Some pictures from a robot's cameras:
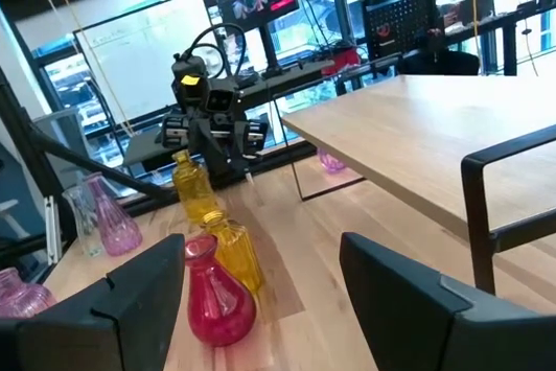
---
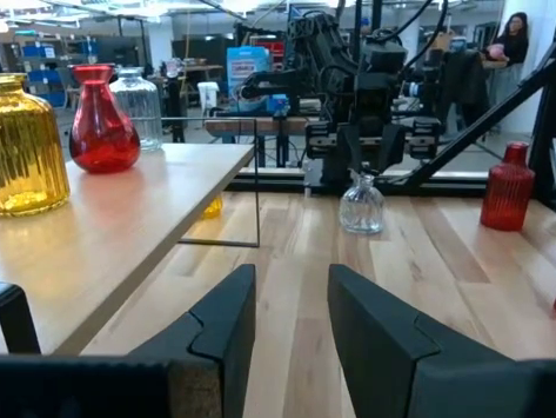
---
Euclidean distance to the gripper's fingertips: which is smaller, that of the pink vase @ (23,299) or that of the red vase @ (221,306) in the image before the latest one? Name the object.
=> red vase
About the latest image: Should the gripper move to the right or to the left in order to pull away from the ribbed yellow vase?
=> right
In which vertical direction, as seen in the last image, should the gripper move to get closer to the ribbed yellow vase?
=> up
